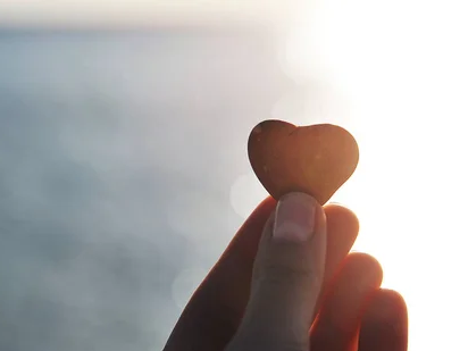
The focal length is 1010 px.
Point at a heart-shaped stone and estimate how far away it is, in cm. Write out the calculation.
Position in the image: (302, 158)
Edges: (248, 152), (356, 164)
Span in pixels = sqrt((356 - 248)^2 + (164 - 152)^2) = 109 px
Physical span ≈ 3.9 cm
Distance from the camera = focal length * physical span / span in pixels = 1010 * 3.9 / 109 = 36.1 cm
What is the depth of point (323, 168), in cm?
36.0
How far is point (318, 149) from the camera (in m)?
0.358
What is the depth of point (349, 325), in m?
0.373
